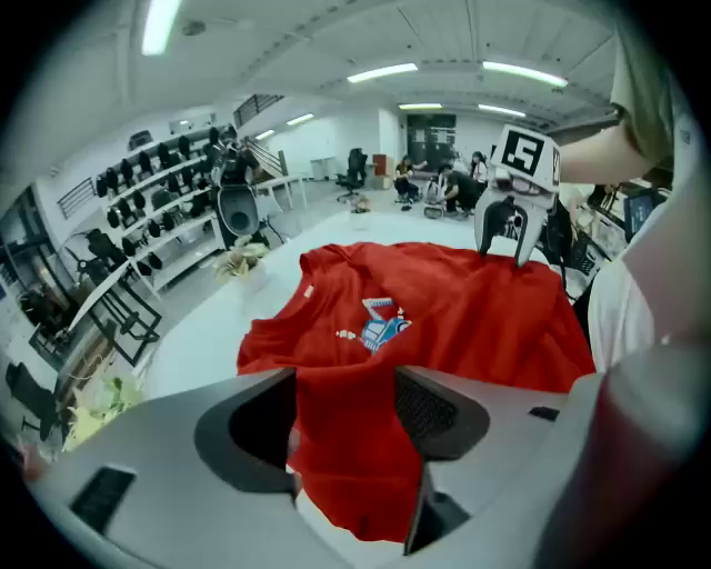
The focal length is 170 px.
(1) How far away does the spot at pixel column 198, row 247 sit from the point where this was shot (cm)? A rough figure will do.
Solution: approx. 216 centimetres
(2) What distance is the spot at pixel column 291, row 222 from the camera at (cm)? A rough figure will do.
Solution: approx. 290 centimetres
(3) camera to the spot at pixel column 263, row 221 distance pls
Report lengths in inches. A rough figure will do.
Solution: approx. 78 inches
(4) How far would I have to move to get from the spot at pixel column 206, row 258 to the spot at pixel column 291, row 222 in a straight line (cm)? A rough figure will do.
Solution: approx. 161 centimetres
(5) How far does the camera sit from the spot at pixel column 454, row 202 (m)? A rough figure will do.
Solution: approx. 2.38 metres
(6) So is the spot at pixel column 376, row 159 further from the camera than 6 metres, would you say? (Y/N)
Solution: N
